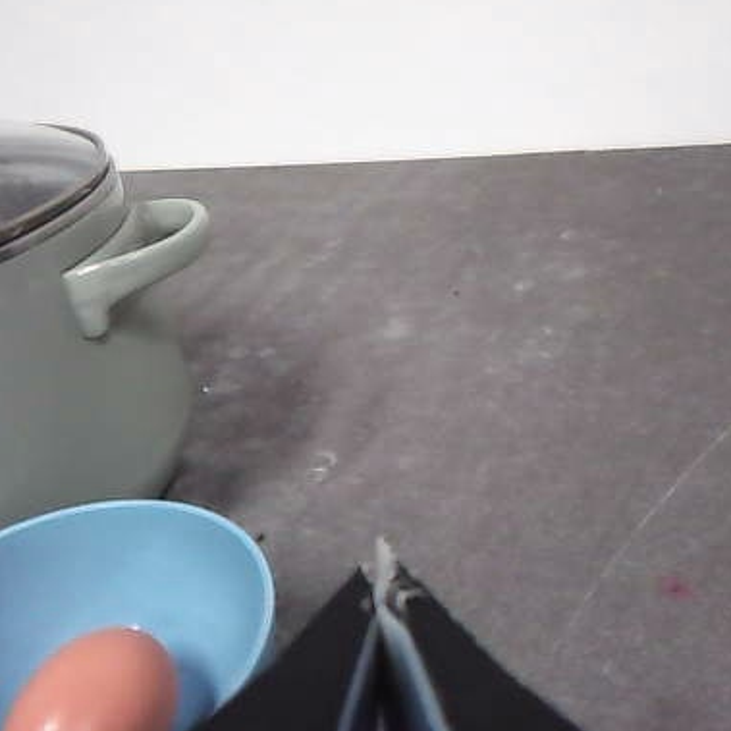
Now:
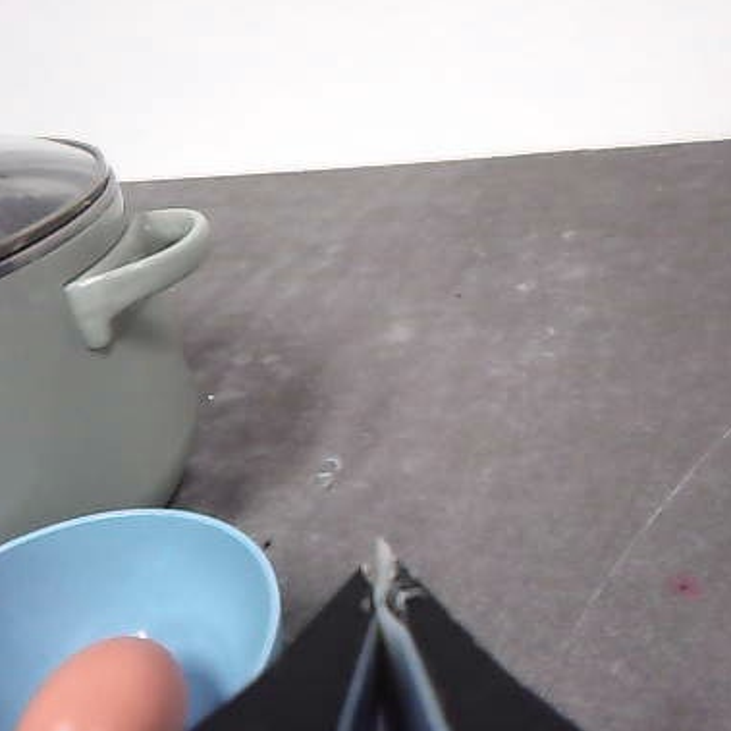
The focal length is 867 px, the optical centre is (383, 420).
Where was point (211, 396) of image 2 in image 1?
[206, 388]
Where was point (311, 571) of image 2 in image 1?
[305, 567]
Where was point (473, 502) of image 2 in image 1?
[467, 500]
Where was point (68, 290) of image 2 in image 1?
[66, 278]
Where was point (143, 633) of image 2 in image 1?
[136, 625]
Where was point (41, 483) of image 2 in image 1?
[35, 471]
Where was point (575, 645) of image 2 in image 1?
[567, 644]
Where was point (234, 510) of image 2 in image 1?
[228, 503]
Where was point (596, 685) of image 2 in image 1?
[587, 685]
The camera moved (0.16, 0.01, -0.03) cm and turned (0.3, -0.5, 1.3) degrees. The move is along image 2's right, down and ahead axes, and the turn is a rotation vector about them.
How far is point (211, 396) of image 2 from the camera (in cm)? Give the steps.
Same point in image 1: (206, 388)
Lens distortion: small
With the camera's turn undone = (206, 388) rotated by (-0.3, 0.5, -1.3) degrees = (213, 397)
Shift in x = 213 - 211 = 2 px, too small to triangulate
Depth by eye: about 46.5 cm
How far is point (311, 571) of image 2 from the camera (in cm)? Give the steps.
Same point in image 1: (305, 567)
Lens distortion: small
With the camera's turn undone = (305, 567) rotated by (-0.3, 0.5, -1.3) degrees = (316, 573)
Shift in x = 316 - 311 = 5 px, too small to triangulate
Depth by eye: about 33.4 cm
